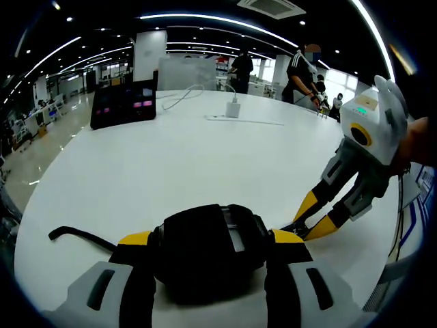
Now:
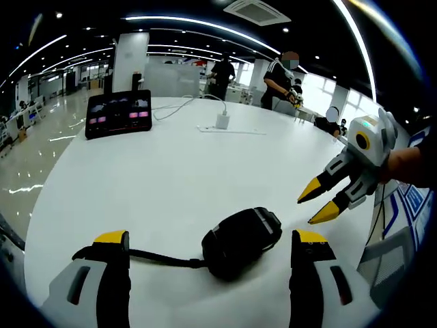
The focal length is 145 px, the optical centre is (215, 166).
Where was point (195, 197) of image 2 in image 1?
[181, 186]
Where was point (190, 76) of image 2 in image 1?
[206, 70]
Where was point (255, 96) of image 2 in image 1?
[278, 91]
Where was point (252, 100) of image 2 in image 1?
[275, 96]
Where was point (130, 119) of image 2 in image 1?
[134, 109]
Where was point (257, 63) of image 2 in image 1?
[279, 59]
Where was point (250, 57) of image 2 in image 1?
[271, 53]
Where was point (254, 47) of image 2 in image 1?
[273, 42]
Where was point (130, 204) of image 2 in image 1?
[112, 190]
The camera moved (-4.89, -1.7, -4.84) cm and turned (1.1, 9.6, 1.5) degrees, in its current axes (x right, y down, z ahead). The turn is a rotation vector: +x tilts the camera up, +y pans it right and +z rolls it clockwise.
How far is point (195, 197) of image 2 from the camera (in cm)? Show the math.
In image 1: (181, 186)
Lens distortion: small
With the camera's turn undone = (181, 186) rotated by (-1.1, -9.6, -1.5) degrees = (155, 191)
Shift in x = 155 − 195 = -40 px
Pixels from centre = 155 − 215 = -60 px
Depth = (focal length × move right − pixels from centre × move ahead) / shift = (145 × (-4.89) − (-60) × (-4.84)) / (-40) = (-709.05 − 290.4) / (-40) = -999.45 / (-40) = 25.0 cm
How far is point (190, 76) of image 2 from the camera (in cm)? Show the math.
In image 1: (206, 70)
Lens distortion: too large to triangulate
Depth ≈ 96.7 cm
